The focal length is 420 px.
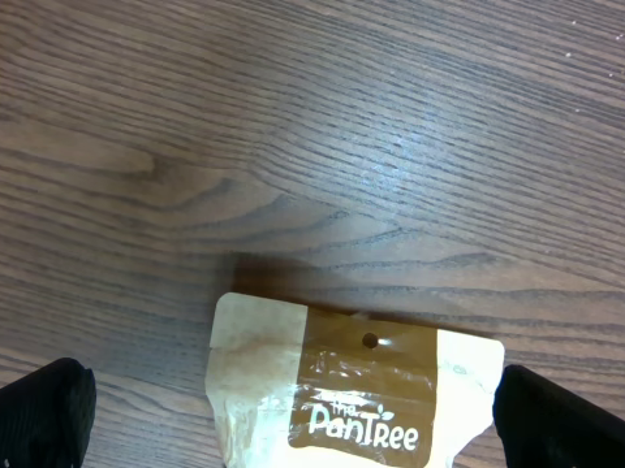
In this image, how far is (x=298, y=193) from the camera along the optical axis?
8.63 inches

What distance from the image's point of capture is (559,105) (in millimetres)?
223

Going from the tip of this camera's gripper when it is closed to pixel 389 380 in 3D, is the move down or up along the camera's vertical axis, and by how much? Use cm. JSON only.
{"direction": "down", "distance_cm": 3.6}

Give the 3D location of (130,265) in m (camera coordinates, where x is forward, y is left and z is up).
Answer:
(0.217, 0.096, -0.017)

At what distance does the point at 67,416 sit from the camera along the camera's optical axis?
86 millimetres

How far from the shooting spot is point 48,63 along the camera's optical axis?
0.651 feet

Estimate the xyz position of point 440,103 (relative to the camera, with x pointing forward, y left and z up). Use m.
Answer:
(0.218, -0.065, 0.066)

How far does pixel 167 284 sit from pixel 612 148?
24.6 centimetres

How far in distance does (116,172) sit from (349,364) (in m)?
0.15

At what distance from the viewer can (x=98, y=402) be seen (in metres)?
0.23

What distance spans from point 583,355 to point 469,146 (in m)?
0.14

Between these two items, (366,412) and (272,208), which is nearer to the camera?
(366,412)

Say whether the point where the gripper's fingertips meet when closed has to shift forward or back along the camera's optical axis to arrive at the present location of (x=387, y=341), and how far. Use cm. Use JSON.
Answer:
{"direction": "forward", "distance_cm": 11.5}

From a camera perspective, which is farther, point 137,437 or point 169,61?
point 137,437

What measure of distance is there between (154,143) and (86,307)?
95 mm

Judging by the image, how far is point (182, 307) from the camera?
223 mm

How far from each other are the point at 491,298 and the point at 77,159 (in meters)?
0.23

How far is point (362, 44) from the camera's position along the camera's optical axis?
0.689 ft

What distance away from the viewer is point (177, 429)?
23.4 centimetres

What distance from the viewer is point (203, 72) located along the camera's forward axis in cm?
20.5

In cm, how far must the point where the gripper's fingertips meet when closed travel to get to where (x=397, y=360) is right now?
12.4

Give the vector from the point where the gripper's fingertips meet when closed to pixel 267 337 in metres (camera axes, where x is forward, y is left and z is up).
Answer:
(0.104, 0.016, -0.015)

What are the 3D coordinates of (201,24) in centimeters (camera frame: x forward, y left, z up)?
(20.2, 5.4, 10.2)
